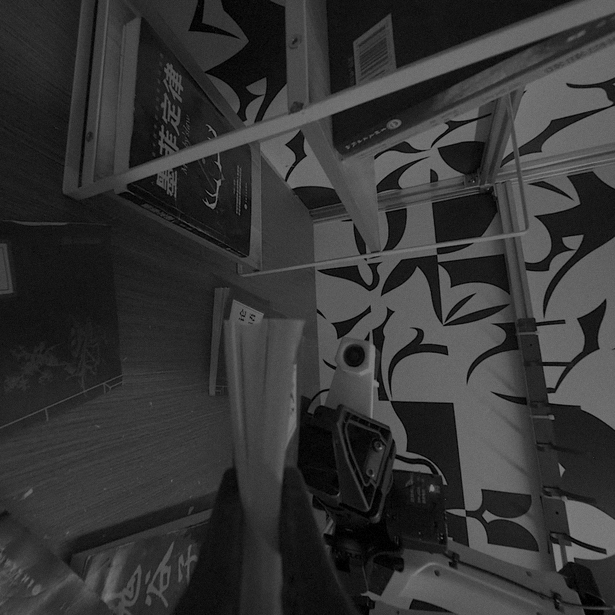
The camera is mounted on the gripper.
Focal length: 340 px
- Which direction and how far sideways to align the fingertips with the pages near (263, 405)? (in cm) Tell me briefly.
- Roughly 0.2 cm right for the pages near (263, 405).
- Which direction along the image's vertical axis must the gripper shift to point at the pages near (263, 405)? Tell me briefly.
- Direction: up.
